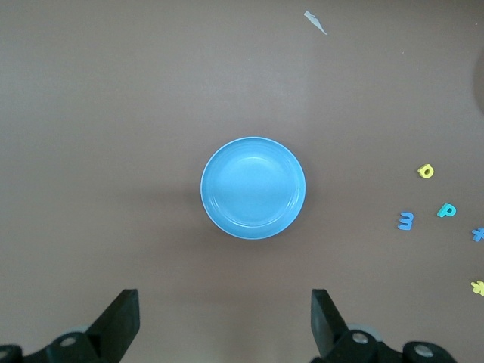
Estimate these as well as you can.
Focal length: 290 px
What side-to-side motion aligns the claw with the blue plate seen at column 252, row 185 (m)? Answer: 0.026 m right
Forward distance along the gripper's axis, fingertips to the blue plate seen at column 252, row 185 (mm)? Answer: 406 mm
